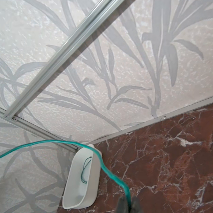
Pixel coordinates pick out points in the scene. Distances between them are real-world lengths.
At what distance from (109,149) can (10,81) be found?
0.471m

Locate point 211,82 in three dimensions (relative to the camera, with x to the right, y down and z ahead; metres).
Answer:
(0.320, -0.068, 0.447)

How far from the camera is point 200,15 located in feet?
1.098

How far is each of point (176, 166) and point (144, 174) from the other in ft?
0.386

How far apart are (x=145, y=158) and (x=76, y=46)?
0.398 m

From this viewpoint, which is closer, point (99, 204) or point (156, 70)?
point (156, 70)

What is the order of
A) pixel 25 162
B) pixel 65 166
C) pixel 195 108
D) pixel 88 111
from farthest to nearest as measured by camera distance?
pixel 65 166
pixel 25 162
pixel 88 111
pixel 195 108

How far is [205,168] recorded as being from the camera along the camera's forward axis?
14.68 inches

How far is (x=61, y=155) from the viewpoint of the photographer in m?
0.972

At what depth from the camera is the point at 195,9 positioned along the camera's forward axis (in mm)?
330

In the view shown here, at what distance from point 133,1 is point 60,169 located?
873 millimetres

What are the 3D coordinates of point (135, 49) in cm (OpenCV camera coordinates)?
(8.2, -14.7, 43.9)

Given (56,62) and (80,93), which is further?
(80,93)

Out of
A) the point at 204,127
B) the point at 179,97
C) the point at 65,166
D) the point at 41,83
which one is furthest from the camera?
the point at 65,166

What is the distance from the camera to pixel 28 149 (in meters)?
0.875

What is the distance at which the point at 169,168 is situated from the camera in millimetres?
451

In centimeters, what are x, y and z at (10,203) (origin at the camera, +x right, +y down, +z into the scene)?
(-42.6, 40.9, 75.5)

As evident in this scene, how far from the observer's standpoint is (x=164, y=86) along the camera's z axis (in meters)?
0.506

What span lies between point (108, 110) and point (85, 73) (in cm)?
18.4

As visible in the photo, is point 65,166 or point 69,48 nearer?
point 69,48

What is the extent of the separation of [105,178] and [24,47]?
0.522 meters

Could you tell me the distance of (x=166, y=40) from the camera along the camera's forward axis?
1.296ft

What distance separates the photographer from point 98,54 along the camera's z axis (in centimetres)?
47.9
